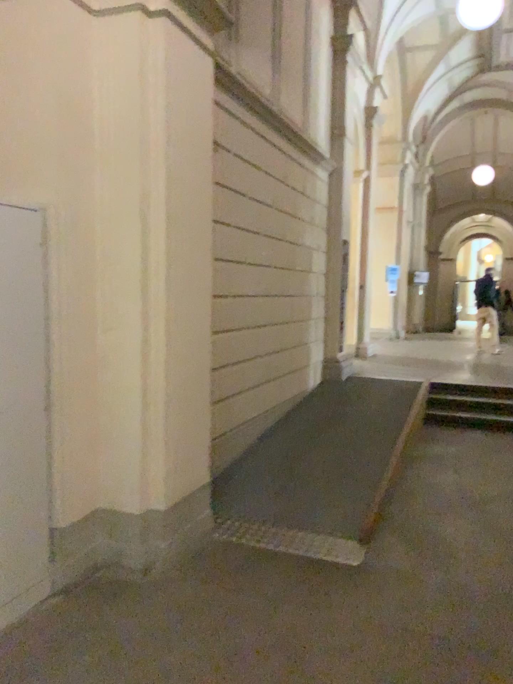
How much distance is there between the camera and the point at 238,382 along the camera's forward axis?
4719 mm

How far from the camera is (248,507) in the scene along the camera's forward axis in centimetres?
386

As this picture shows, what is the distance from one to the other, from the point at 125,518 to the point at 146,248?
1.45 meters

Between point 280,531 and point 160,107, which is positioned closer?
point 160,107

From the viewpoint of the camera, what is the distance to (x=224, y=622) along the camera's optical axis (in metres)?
2.60

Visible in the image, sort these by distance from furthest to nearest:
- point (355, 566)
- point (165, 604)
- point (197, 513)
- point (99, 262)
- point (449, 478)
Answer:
1. point (449, 478)
2. point (197, 513)
3. point (355, 566)
4. point (99, 262)
5. point (165, 604)

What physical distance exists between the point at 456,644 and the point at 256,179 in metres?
3.76

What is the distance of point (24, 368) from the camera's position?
2.57 metres

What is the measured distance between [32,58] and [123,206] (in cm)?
76

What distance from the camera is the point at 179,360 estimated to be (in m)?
3.16

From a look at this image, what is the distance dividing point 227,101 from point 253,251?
3.95 ft

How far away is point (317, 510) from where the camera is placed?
384cm

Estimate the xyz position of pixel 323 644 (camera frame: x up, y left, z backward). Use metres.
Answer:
(-1.32, -0.28, -2.46)

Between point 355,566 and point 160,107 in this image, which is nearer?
point 160,107

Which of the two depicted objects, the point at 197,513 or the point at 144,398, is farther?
the point at 197,513

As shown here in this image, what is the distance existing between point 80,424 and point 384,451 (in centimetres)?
295

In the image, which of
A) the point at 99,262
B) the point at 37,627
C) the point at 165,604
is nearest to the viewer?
the point at 37,627

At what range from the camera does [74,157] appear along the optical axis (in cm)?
277

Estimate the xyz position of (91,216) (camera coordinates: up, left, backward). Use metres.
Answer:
(0.63, 0.85, -2.90)

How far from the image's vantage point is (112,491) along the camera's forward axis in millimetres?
3070

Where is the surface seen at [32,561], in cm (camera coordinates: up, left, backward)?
(-104, 106, -267)

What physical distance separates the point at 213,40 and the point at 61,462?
315cm

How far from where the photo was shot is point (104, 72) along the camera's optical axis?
284 centimetres
